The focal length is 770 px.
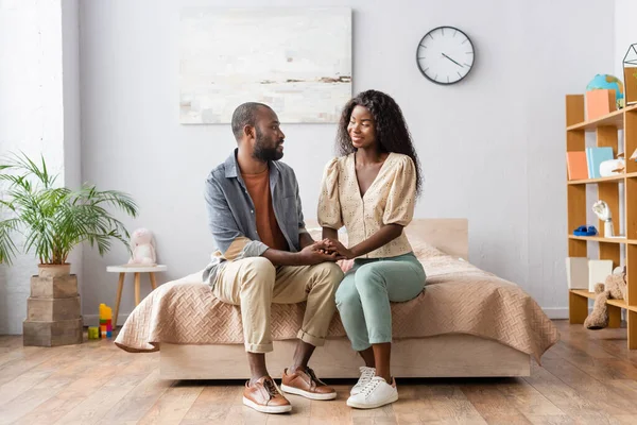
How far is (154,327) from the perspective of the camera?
9.04 feet

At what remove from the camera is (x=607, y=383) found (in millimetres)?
2752

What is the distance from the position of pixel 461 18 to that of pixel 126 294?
8.35ft

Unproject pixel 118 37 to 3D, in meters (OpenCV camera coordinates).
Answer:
(-1.18, -1.03, 4.55)

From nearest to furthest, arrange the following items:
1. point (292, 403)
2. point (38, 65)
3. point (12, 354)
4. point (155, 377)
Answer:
point (292, 403) → point (155, 377) → point (12, 354) → point (38, 65)

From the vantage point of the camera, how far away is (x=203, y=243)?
15.0 feet

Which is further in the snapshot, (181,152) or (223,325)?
(181,152)

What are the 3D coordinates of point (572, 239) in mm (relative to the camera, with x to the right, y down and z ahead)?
(1443, 154, 4395)

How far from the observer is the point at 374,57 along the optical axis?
4527mm

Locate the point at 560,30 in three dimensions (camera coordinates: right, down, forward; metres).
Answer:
(1.41, -1.06, 4.53)

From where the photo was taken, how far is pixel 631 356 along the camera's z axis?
3275 mm

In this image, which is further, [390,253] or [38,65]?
[38,65]

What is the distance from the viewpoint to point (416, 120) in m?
4.54

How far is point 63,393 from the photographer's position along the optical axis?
8.87ft

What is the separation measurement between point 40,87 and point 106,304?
1.31 meters

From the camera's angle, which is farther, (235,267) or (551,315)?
(551,315)

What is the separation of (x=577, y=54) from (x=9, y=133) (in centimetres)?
327

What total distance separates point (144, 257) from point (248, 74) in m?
1.22

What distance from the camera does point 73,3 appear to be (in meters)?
4.49

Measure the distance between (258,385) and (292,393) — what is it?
0.64 feet

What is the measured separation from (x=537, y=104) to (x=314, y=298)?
2.47 meters

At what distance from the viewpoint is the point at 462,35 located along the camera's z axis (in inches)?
177

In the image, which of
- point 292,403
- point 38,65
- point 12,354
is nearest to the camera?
point 292,403
